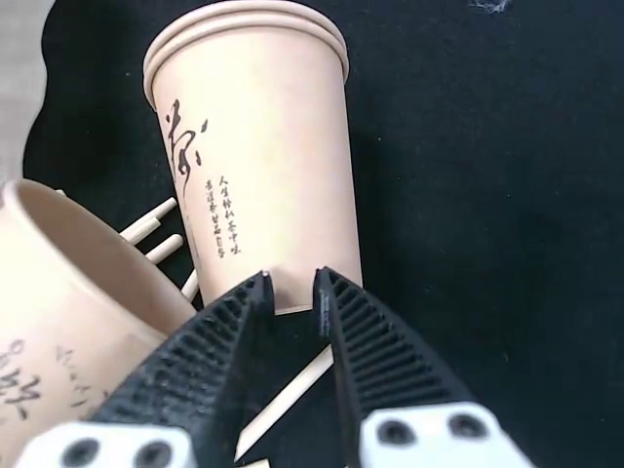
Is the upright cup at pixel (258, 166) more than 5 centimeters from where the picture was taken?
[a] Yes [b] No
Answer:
[a] Yes
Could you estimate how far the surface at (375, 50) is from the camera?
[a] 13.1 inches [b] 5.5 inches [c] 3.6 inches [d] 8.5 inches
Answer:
[d] 8.5 inches
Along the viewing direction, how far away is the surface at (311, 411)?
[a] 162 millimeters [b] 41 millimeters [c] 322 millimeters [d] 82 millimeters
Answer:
[a] 162 millimeters
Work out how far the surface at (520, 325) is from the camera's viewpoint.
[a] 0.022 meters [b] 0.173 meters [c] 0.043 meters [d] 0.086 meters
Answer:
[b] 0.173 meters
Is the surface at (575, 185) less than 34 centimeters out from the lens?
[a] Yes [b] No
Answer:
[a] Yes
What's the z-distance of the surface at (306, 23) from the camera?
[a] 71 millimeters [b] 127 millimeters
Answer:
[b] 127 millimeters
